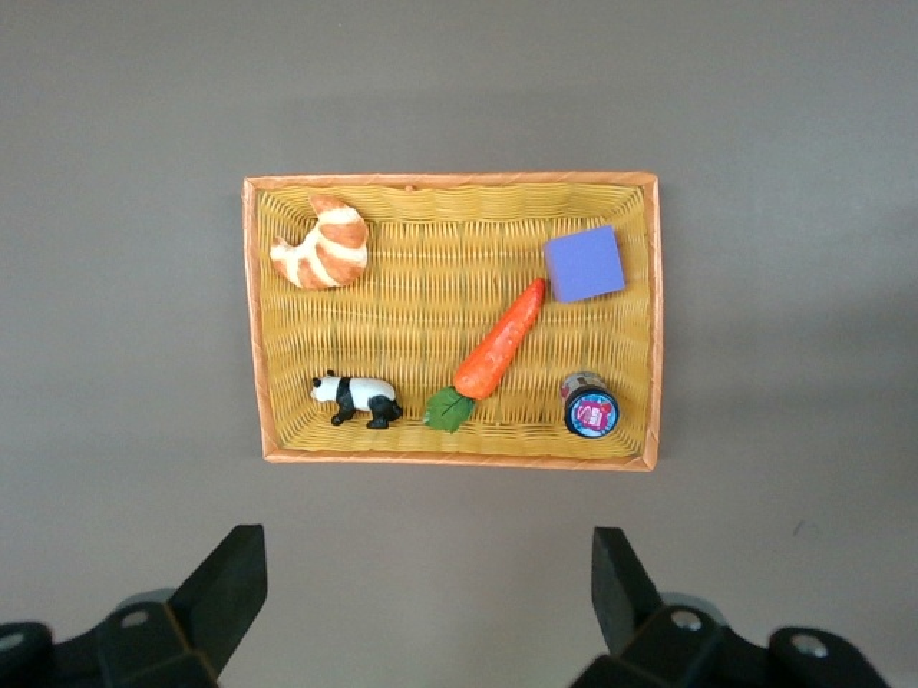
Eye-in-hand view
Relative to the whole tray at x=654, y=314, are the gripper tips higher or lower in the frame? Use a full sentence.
In the frame, the gripper tips appear lower than the whole tray at x=654, y=314.
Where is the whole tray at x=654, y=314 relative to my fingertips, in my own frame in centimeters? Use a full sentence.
The fingertips need to go 18.7 centimetres right, 6.4 centimetres up and 35.8 centimetres forward.
